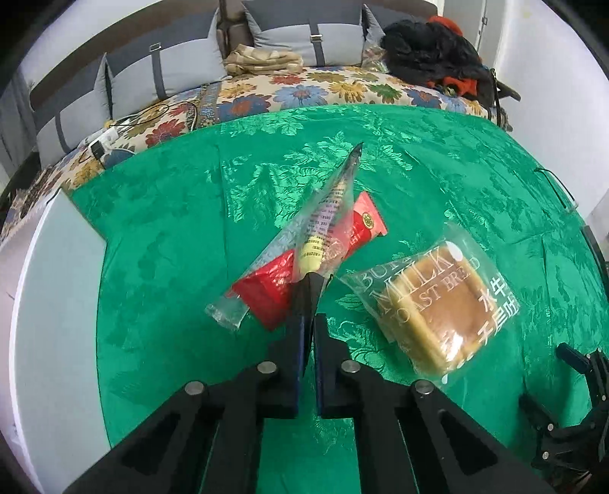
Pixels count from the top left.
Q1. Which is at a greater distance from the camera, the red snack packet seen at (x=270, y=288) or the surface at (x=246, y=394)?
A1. the red snack packet seen at (x=270, y=288)

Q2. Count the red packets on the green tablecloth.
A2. One red packet

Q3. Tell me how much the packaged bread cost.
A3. The photo doesn't show a price, so I can't tell what it cost.

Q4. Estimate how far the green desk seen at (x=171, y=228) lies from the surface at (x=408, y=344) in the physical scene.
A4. 241 millimetres

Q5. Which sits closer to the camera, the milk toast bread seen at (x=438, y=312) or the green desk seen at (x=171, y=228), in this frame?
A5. the milk toast bread

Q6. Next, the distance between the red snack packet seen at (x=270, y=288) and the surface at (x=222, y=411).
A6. 101 millimetres

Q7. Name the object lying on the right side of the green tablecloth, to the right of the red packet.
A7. It is a piece of bread in a clear plastic wrapper with white lettering.

